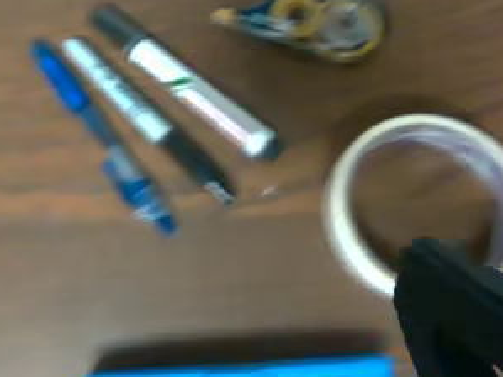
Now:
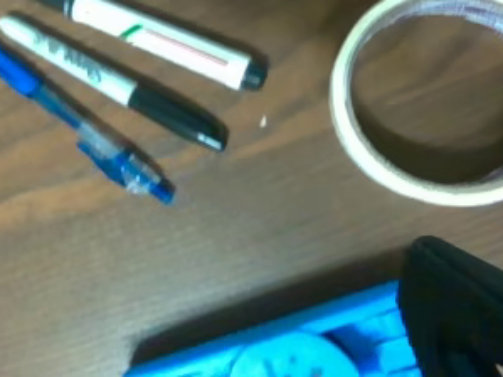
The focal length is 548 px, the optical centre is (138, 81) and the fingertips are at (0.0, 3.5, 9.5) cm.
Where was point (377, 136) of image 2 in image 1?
[360, 231]
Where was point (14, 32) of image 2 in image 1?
[76, 54]
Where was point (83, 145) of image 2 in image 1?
[107, 165]
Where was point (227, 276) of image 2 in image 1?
[202, 314]
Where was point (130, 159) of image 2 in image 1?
[146, 188]
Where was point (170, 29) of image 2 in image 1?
[213, 91]
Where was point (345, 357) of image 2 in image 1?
out of view
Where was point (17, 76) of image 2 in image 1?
[68, 91]
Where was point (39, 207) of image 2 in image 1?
[50, 208]
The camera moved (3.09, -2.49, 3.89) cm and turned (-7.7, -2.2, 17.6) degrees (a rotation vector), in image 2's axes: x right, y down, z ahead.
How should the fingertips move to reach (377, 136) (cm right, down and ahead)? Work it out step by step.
In image 1: (360, 231)
Lens distortion: small
Corrected for the turn = (360, 231) rotated by (7.7, 2.2, -17.6) degrees = (404, 81)
Parallax in y = 81 - 136 = -55 px
Pixels from centre = 81 - 81 = 0 px
Depth = (focal length * move down - pixels from centre * move ahead) / parallax = (548 * (-2.49) - 0 * 3.89) / (-55) = (-1364.52 - 0) / (-55) = -1364.52 / (-55) = 24.8 cm
Right of the camera = (x - centre x) * depth / focal length = (377 - 138) * 24.8 / 548 = 10.8 cm
Down from the camera = (y - centre y) * depth / focal length = (136 - 81) * 24.8 / 548 = 2.5 cm
Offset = (right, down, depth) - fingertips = (10.8, 2.5, 24.8) - (0.0, 3.5, 9.5) = (10.8, -1.0, 15.3) cm
Would the fingertips close on that exact spot? no
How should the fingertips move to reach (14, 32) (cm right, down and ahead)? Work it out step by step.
In image 1: (76, 54)
Lens distortion: small
Corrected for the turn = (76, 54) rotated by (7.7, 2.2, -17.6) degrees = (80, -2)
Parallax in x = 80 - 14 = 66 px
Pixels from centre = 80 - 138 = -58 px
Depth = (focal length * move right - pixels from centre * move ahead) / parallax = (548 * 3.09 - (-58) * 3.89) / 66 = (1693.32 - (-225.62)) / 66 = 1918.94 / 66 = 29.1 cm
Right of the camera = (x - centre x) * depth / focal length = (14 - 138) * 29.1 / 548 = -6.6 cm
Down from the camera = (y - centre y) * depth / focal length = (32 - 81) * 29.1 / 548 = -2.6 cm
Offset = (right, down, depth) - fingertips = (-6.6, -2.6, 29.1) - (0.0, 3.5, 9.5) = (-6.6, -6.1, 19.6) cm
Would the fingertips close on that exact spot? no
